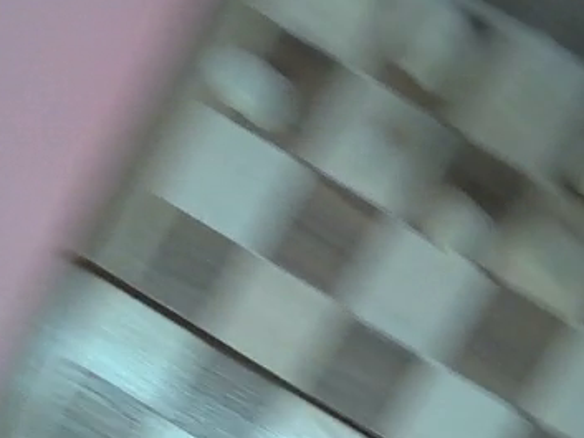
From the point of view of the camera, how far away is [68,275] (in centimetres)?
20.0

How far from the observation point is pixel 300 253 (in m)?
0.189

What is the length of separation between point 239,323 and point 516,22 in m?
0.116

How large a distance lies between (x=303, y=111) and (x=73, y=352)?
101 millimetres

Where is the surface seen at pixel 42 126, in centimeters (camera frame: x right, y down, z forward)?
(-8.2, -3.0, 22.2)

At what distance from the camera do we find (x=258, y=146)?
0.189 metres

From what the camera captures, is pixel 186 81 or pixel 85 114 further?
pixel 85 114

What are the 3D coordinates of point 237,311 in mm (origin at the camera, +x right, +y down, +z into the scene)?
(-16, 27, 192)

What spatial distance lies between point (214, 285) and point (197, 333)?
0.015m

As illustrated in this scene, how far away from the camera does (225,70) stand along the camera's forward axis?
190 millimetres

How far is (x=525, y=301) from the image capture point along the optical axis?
179 millimetres

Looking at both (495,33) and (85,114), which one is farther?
(85,114)

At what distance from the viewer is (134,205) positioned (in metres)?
0.196

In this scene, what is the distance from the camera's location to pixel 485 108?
0.179 metres

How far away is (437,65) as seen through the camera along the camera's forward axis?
18.0 cm

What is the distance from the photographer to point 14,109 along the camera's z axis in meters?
0.224

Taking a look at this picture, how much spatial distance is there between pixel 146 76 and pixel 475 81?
10.4cm

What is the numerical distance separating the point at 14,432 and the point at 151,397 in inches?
1.85

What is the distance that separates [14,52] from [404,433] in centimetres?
17.6

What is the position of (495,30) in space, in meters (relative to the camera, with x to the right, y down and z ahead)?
(0.056, -0.052, 0.178)
